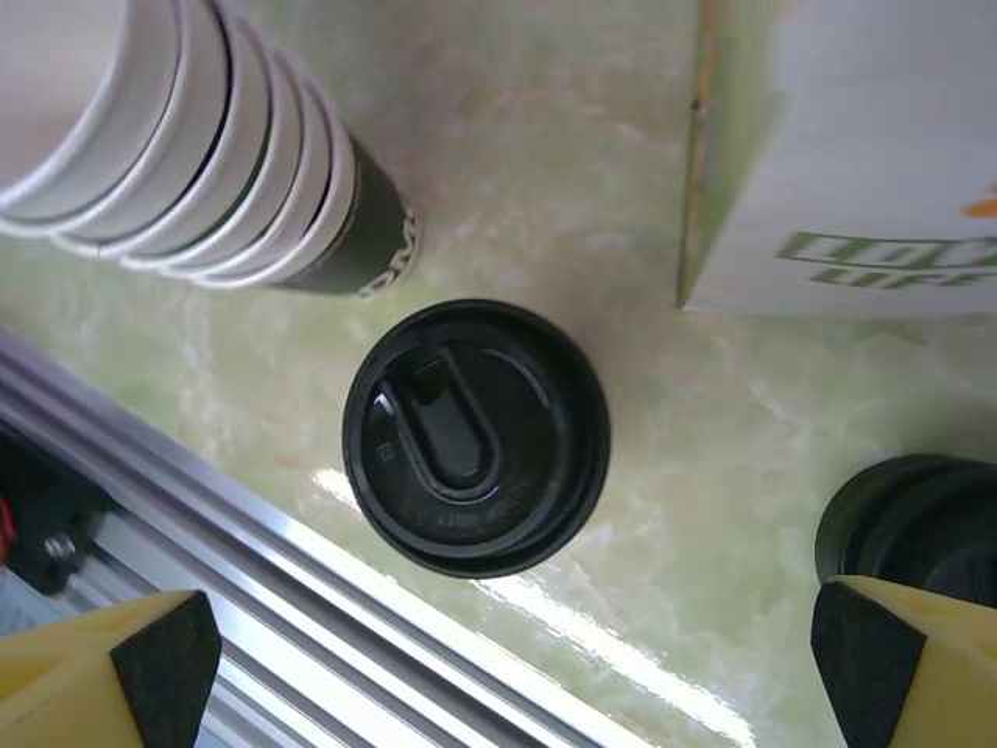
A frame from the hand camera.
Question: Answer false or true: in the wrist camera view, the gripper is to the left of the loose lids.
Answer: true

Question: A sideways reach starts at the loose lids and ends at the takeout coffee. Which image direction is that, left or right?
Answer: left

